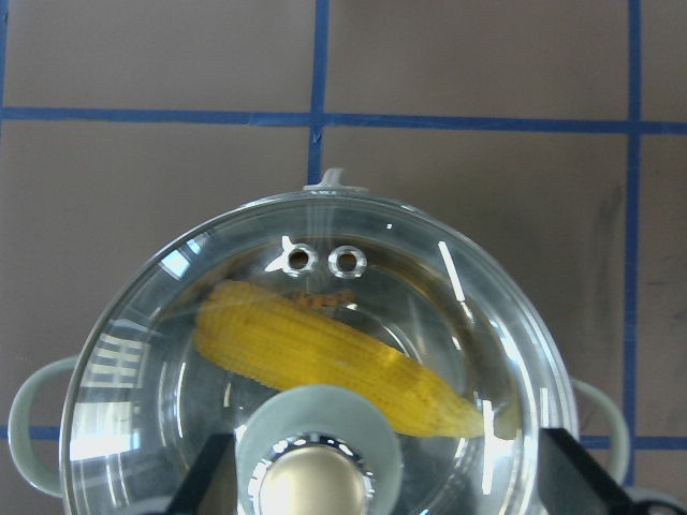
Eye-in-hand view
which is nearer, the spot at pixel (87, 186) or the spot at pixel (191, 495)
Tell me briefly.
=> Should be the spot at pixel (191, 495).
Tell me how far into the scene the spot at pixel (537, 64) sits, measured from the camera. Tell me briefly.
=> Around 37.7 cm.
Report the point-to-point distance between the spot at pixel (234, 358) and the spot at pixel (508, 476). Tell me briefly.
=> Looks like 15.8 cm.
So which is further, the spot at pixel (234, 358) or the spot at pixel (11, 82)? Tell me briefly.
=> Looks like the spot at pixel (11, 82).
